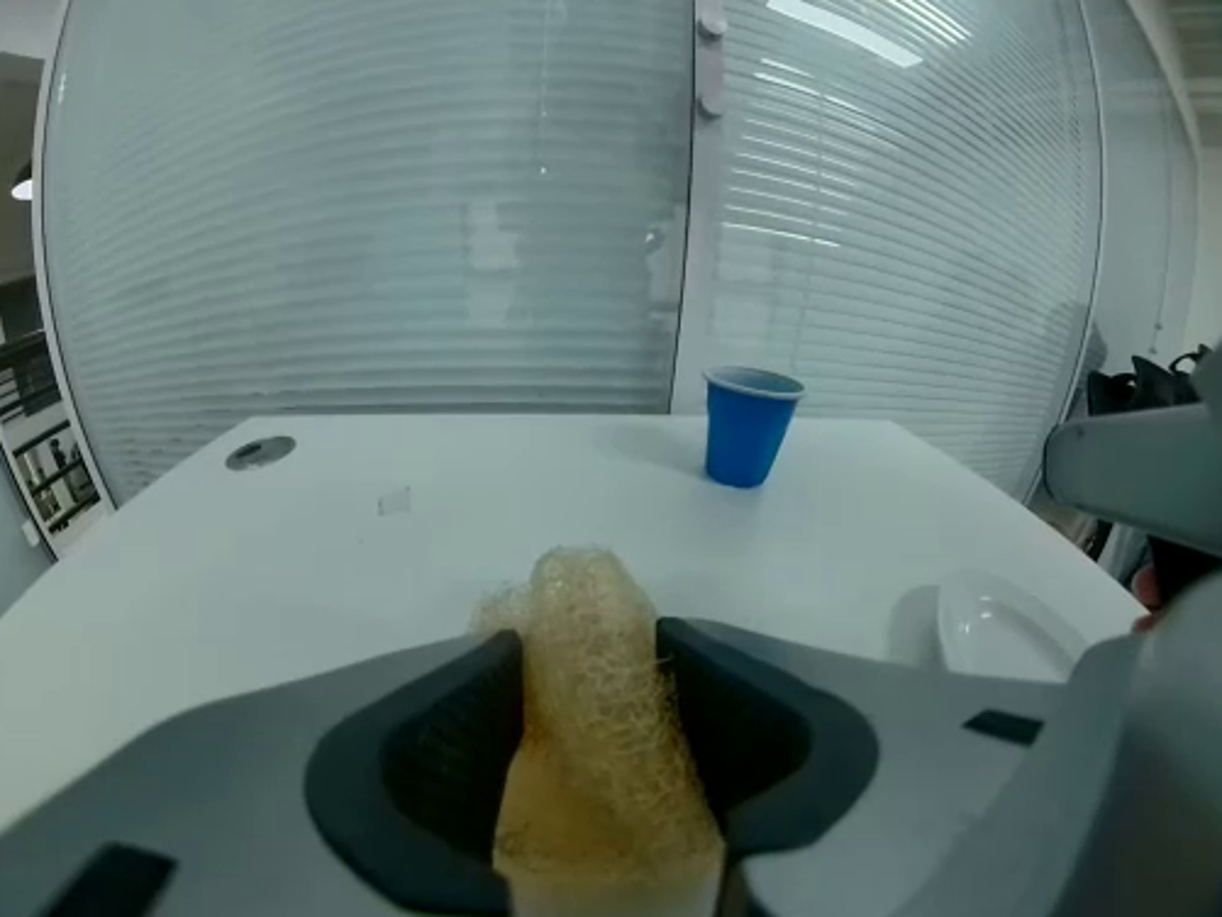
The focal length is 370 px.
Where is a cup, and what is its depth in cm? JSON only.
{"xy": [750, 425], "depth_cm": 22.8}
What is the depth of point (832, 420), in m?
0.39
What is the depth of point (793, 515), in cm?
22.4
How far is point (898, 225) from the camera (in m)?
0.36
